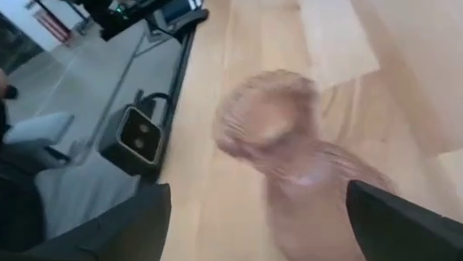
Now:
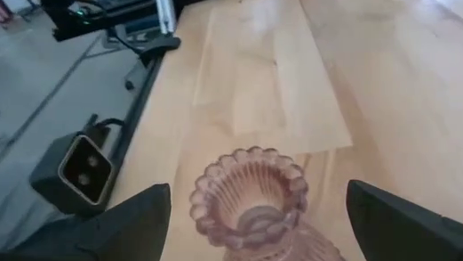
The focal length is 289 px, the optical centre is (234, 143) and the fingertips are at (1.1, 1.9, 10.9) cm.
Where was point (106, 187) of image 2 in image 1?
[159, 148]
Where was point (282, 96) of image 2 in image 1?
[307, 38]
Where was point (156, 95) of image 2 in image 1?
[192, 66]
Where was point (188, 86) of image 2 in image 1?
[219, 51]
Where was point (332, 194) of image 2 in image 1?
[361, 118]
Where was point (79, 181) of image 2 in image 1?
[136, 145]
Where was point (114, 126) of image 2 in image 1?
[159, 99]
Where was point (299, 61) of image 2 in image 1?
out of view
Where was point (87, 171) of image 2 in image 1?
[141, 136]
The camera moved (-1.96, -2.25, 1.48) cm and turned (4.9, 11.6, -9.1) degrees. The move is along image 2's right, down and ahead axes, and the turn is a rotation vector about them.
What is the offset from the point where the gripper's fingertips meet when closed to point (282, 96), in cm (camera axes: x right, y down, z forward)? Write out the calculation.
Same point in image 1: (307, 38)
Lens distortion: small
Without the rotation = (307, 38) rotated by (-4.9, -11.6, 9.1) degrees = (259, 76)
Parallax in x = 259 - 282 = -23 px
Pixels from centre = 259 - 234 = 25 px
Depth = (focal length * move right - pixels from centre * move ahead) / parallax = (289 * (-1.96) - 25 * 1.48) / (-23) = (-566.44 - 37) / (-23) = -603.44 / (-23) = 26.2 cm
Right of the camera = (x - centre x) * depth / focal length = (282 - 234) * 26.2 / 289 = 4.4 cm
Down from the camera = (y - centre y) * depth / focal length = (96 - 143) * 26.2 / 289 = -4.3 cm
Offset = (right, down, depth) - fingertips = (4.4, -4.3, 26.2) - (1.1, 1.9, 10.9) = (3.3, -6.2, 15.3) cm
Would closing now pinch that exact spot? no
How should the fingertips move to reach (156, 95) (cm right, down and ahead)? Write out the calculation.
Same point in image 1: (192, 66)
Lens distortion: small
Without the rotation = (192, 66) rotated by (-4.9, -11.6, 9.1) degrees = (143, 78)
Parallax in y = 78 - 95 = -17 px
Pixels from centre = 78 - 143 = -65 px
Depth = (focal length * move down - pixels from centre * move ahead) / parallax = (289 * (-2.25) - (-65) * 1.48) / (-17) = (-650.25 - (-96.2)) / (-17) = -554.05 / (-17) = 32.6 cm
Right of the camera = (x - centre x) * depth / focal length = (156 - 234) * 32.6 / 289 = -8.8 cm
Down from the camera = (y - centre y) * depth / focal length = (95 - 143) * 32.6 / 289 = -5.4 cm
Offset = (right, down, depth) - fingertips = (-8.8, -5.4, 32.6) - (1.1, 1.9, 10.9) = (-9.9, -7.3, 21.7) cm
Would closing now pinch that exact spot? no
